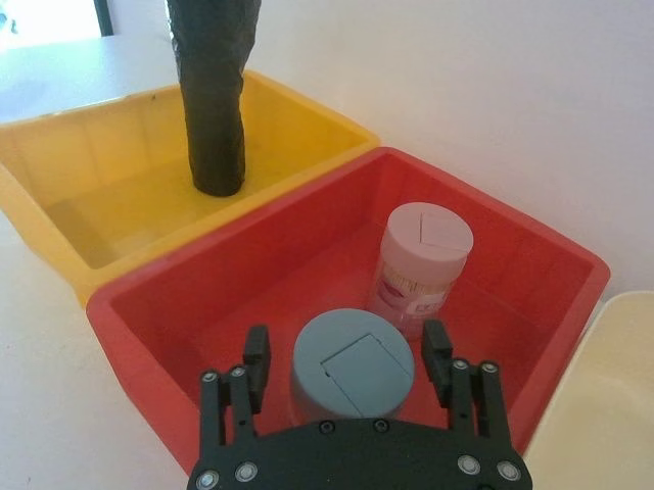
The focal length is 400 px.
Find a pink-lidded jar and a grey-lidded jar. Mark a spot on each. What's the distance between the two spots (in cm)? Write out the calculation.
Pink-lidded jar: pixel (421, 255), depth ≈ 21.0 cm
Grey-lidded jar: pixel (353, 365), depth ≈ 15.7 cm
Difference in the image plane ≈ 5.7 cm
Depth difference = 21.0 − 15.7 = 5.3 cm
Distance = √(difference in the image plane² + depth difference²) = √(5.7² + 5.3²) = 7.8 cm
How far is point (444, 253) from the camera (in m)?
0.213
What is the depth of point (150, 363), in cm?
16.5
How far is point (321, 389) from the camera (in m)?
0.150
